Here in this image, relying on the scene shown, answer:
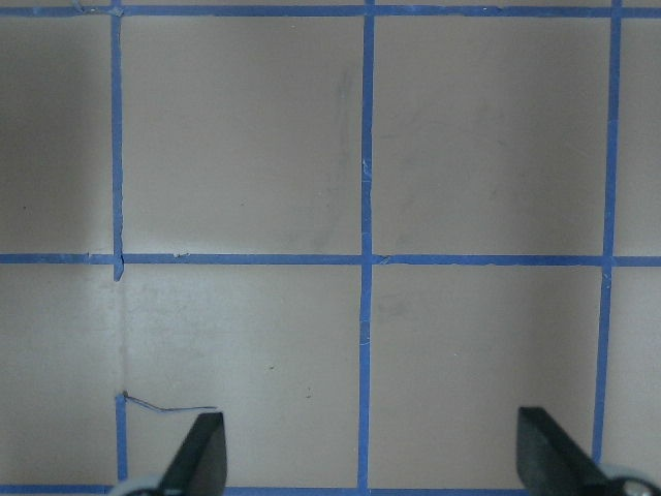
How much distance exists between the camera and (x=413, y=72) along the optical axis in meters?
0.460

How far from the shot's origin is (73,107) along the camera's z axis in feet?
1.521

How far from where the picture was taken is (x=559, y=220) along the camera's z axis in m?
0.470

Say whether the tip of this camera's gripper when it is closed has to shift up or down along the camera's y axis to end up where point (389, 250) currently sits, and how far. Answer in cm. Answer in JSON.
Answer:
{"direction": "up", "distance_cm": 5.5}

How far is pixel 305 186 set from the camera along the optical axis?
46.9 centimetres

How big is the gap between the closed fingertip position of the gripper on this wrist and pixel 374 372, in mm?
331

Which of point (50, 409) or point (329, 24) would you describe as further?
point (50, 409)

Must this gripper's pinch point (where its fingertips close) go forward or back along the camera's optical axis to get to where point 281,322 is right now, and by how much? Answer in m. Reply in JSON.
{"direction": "forward", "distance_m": 0.319}

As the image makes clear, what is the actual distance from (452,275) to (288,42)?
0.903ft

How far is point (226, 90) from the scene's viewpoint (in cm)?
46.2

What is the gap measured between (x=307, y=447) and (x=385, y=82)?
37.1 centimetres

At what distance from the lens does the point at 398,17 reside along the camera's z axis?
1.497 feet

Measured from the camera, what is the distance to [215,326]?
0.480 metres

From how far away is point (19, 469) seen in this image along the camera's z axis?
1.613 ft

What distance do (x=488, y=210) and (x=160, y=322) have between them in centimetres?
34.2

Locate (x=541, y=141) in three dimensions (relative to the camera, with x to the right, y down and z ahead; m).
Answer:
(0.202, -0.104, 0.465)

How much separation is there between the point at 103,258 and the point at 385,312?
0.284 metres

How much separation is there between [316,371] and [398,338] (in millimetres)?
88

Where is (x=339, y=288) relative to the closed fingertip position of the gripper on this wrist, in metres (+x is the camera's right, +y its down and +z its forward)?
(-0.005, -0.017, 0.316)

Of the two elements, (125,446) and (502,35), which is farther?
(125,446)

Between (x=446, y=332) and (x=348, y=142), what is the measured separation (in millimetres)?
211

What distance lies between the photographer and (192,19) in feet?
1.499

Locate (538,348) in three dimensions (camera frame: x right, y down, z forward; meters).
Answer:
(0.206, 0.101, 0.480)

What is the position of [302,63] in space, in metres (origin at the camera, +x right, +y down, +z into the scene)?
(-0.029, -0.177, 0.460)
